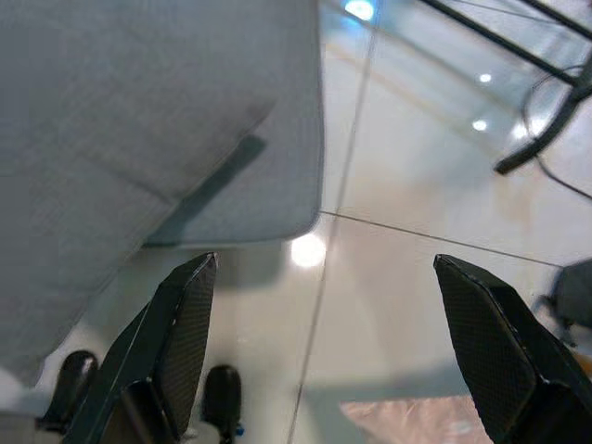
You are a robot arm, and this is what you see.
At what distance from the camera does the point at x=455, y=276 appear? 4.0in
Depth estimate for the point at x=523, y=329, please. 3.0in
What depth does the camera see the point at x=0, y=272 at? 10.0in
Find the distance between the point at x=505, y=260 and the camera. 30.1in
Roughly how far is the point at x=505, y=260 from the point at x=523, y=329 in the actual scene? 31.1in
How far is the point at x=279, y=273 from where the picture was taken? 28.3in
